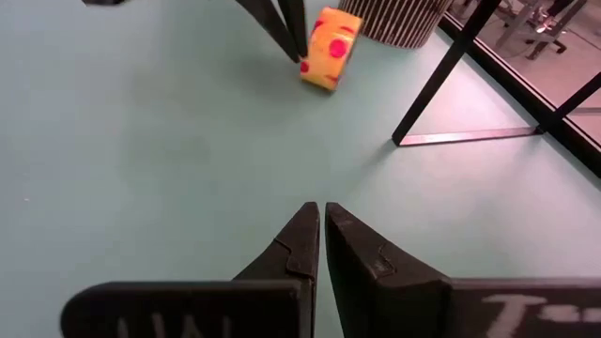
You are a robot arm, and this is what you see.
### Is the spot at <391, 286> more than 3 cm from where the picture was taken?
yes

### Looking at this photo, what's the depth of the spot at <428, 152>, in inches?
approx. 10.4 in

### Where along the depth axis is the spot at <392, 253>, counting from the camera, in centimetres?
approx. 6.9 cm

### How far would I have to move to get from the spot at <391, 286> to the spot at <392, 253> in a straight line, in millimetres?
approx. 17 mm

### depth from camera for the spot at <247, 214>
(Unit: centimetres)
approx. 18.1 cm

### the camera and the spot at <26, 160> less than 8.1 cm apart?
no

